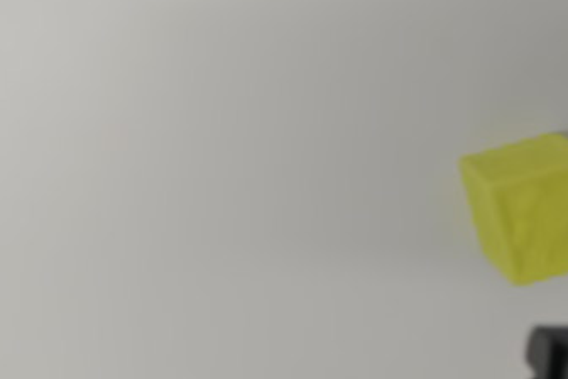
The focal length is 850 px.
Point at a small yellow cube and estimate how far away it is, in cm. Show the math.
Location: (543, 207)
Opposite edges: (524, 142), (559, 275)
Apparent span = √((559 - 524)² + (275 - 142)²) = 138 px
Actual span ≈ 6.9 cm
Distance = focal length · actual span / apparent span = 850 · 6.9 / 138 = 42.5 cm
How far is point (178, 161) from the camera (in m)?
0.473
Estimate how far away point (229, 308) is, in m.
0.488
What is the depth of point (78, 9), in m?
0.458
